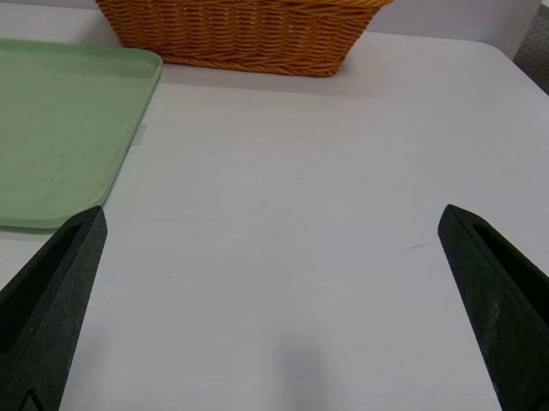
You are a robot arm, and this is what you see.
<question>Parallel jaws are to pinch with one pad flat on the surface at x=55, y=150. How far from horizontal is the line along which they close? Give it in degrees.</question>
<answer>90</answer>
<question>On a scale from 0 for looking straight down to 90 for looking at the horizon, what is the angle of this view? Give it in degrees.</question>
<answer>52</answer>
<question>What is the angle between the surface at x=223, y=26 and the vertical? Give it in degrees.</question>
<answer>21</answer>
